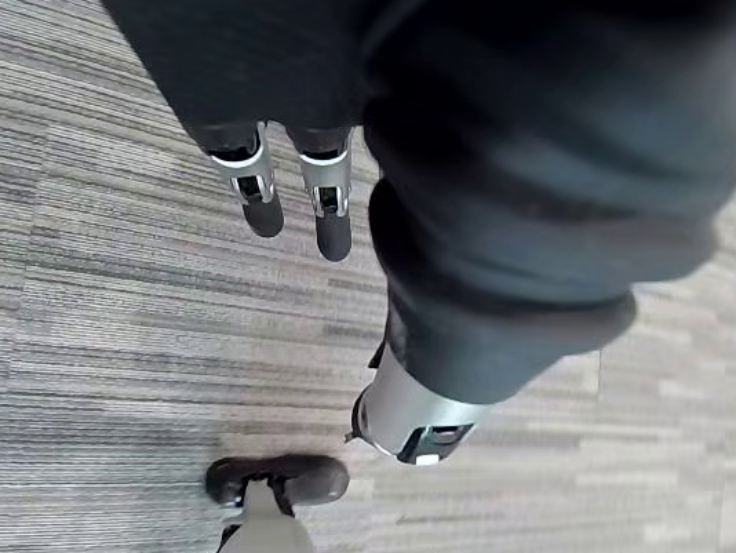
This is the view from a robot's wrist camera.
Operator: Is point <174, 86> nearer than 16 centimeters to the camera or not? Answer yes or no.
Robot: Yes
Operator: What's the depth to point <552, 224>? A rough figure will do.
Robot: ~6 centimeters
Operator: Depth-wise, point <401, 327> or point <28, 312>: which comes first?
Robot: Point <401, 327>
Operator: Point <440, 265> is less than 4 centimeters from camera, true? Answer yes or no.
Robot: No
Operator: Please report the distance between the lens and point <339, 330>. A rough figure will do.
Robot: ~60 centimeters
